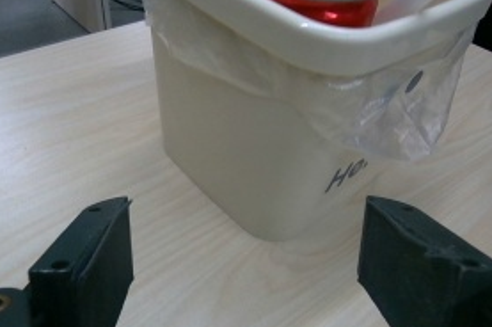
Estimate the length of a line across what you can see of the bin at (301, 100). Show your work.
Real size: about 18.2 cm
Opposite edges: (160, 112), (448, 112)
Size in the image = 448 - 160 = 288 px
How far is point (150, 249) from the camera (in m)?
0.251
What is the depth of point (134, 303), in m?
0.227
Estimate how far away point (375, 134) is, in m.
0.193
